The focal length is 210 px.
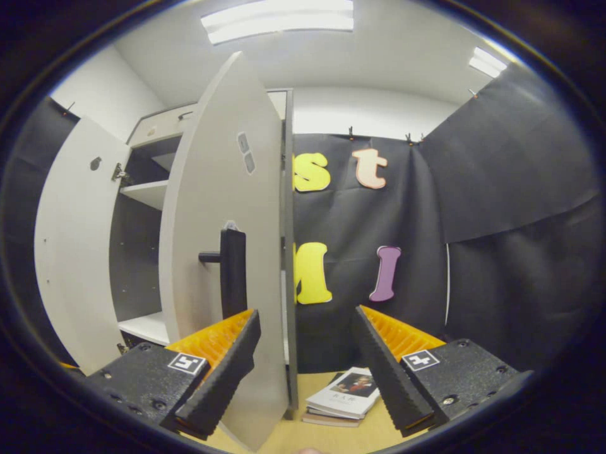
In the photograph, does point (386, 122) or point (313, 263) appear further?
point (386, 122)

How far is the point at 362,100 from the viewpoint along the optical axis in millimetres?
1190

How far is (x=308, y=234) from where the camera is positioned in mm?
835

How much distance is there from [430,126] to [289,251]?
5.059 feet

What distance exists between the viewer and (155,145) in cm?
41.7

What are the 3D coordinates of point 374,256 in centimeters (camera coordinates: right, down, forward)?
(30.8, 14.5, 82.0)

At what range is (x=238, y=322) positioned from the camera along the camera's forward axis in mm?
121

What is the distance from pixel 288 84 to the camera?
4.190ft

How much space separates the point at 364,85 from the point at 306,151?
3.619 feet

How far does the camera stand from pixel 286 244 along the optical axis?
0.37 metres

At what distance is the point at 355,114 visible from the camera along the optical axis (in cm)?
113.9

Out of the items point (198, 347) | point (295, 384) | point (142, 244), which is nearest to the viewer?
point (198, 347)

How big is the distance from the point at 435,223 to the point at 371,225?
351 millimetres

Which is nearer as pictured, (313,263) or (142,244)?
(142,244)

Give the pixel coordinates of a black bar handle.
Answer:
[233, 273]

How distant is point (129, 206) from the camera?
43.1 cm

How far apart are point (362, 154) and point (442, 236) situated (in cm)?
63.2

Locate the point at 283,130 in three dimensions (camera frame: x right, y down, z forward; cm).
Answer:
(-4.6, -25.8, 42.3)
